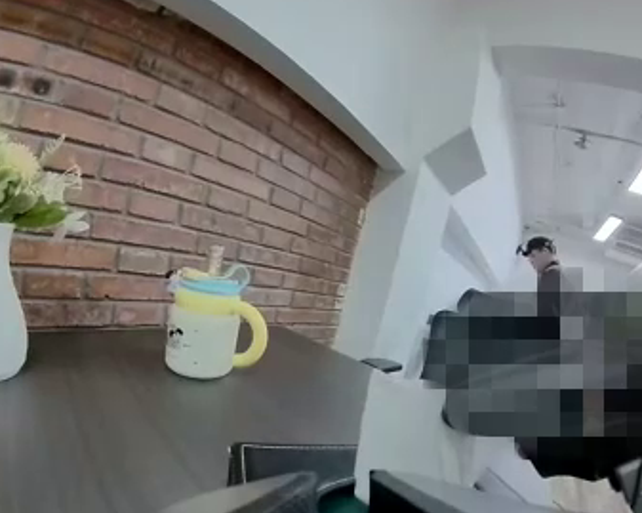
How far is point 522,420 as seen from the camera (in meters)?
0.104

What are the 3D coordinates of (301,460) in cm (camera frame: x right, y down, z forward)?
(-1.5, 13.1, 15.6)

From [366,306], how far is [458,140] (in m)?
0.748

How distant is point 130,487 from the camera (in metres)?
0.177

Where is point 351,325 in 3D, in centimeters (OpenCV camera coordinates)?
(12.4, 27.7, 114.7)

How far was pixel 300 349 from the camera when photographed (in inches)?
28.11

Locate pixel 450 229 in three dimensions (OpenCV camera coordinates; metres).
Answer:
(0.917, -0.220, 1.987)

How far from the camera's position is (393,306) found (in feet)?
3.713

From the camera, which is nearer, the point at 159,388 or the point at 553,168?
the point at 159,388

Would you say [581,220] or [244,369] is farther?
[581,220]

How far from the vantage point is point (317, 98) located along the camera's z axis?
80.4cm

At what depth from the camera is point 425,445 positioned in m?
0.128

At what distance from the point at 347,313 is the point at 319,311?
14.6 cm

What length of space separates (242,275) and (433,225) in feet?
3.361

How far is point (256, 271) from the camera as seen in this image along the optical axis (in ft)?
2.752

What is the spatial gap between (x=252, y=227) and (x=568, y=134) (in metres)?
3.573

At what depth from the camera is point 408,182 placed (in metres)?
1.131

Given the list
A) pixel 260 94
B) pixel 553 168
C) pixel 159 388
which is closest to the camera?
pixel 159 388

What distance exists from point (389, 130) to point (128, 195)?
0.829m

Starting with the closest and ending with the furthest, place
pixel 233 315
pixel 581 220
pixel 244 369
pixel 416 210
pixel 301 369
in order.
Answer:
pixel 233 315
pixel 244 369
pixel 301 369
pixel 416 210
pixel 581 220

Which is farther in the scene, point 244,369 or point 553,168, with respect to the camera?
point 553,168

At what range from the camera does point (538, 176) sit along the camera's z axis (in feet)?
11.749

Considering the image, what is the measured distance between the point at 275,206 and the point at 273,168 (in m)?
0.108
